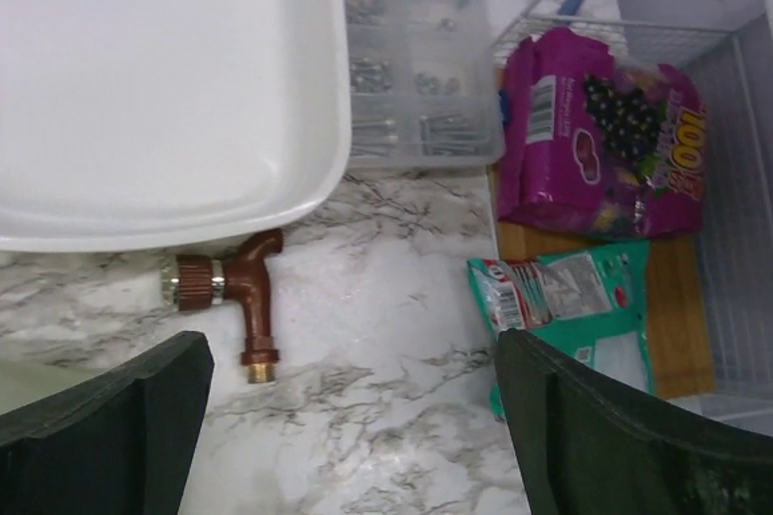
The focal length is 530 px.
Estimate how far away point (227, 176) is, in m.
0.38
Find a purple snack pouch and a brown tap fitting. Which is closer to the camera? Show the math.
Purple snack pouch: at (606, 132), depth ≈ 38.1 cm
Brown tap fitting: at (198, 282), depth ≈ 33.4 cm
Compare the depths: 33.4 < 38.1
Closer to the camera: brown tap fitting
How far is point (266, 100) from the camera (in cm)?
39.3
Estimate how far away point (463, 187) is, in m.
0.43
